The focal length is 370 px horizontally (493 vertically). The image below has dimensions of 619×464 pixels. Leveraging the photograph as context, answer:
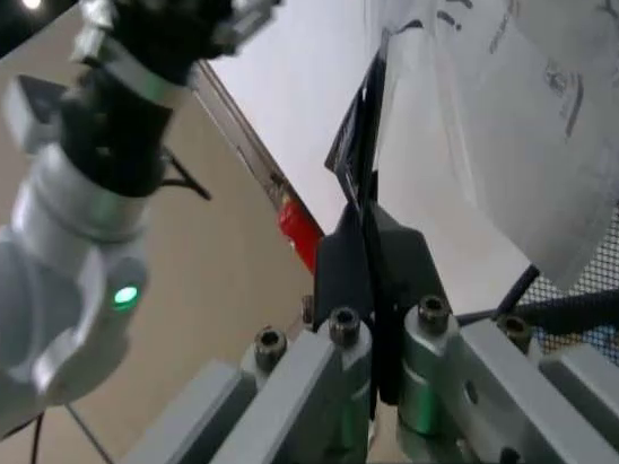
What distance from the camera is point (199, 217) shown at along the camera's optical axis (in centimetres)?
212.9

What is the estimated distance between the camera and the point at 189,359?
2.009 meters

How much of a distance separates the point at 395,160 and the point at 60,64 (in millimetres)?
2125

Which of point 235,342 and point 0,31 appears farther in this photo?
point 0,31

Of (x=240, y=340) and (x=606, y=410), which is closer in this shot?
(x=606, y=410)

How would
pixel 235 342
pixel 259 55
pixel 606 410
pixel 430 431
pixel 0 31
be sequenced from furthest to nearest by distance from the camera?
pixel 0 31
pixel 235 342
pixel 259 55
pixel 430 431
pixel 606 410

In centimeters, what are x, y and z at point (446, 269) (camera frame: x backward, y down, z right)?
(-65.2, 5.0, 24.7)

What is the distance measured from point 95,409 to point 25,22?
3348 mm

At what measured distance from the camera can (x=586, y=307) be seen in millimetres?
470

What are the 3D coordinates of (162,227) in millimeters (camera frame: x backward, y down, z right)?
(-2062, -20, -818)

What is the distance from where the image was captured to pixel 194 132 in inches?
86.58

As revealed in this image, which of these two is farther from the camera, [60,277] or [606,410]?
[60,277]

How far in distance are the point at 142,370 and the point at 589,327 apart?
6.459 feet

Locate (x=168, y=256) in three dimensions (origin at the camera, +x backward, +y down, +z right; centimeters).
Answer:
(-205.1, 10.2, -77.6)

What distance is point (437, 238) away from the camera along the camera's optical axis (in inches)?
24.92

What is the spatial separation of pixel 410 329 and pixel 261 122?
851 millimetres

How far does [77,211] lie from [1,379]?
0.335ft

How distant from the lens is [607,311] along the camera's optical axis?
45.1cm

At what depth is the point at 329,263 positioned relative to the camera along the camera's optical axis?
0.115 m

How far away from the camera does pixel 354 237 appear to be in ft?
0.403

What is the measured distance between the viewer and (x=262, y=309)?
215.0 cm

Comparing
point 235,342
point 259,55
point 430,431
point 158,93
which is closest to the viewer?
point 430,431

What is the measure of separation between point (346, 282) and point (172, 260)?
2.093m
